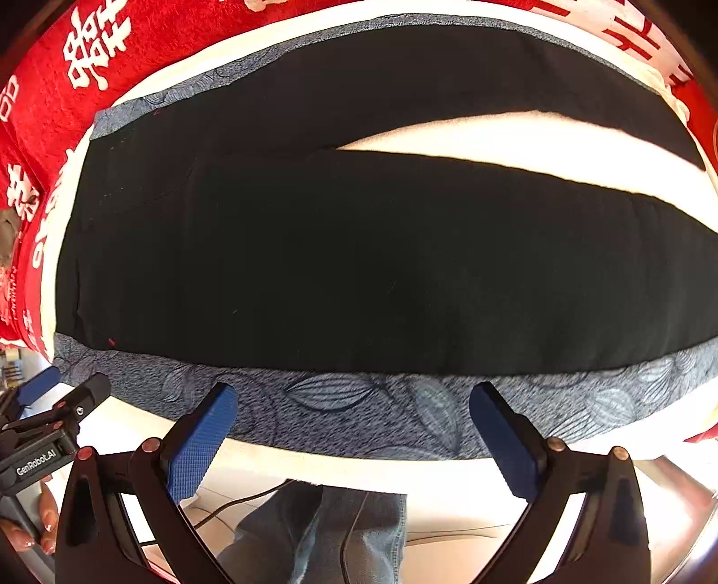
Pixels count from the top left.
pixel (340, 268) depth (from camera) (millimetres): 154
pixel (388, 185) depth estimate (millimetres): 151
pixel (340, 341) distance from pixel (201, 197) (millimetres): 147
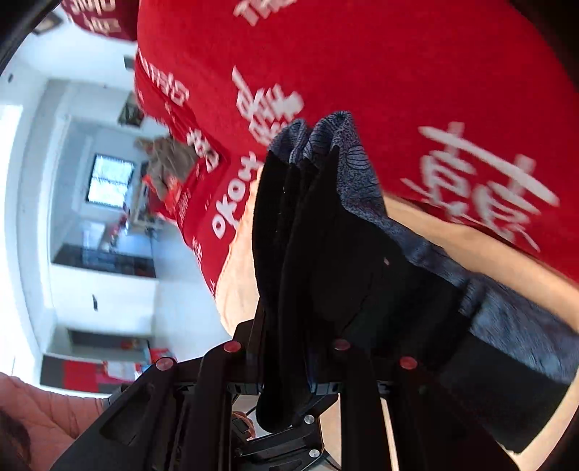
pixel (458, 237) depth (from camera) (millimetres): 241
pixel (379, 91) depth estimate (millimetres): 165
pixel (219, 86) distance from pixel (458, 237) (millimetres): 479
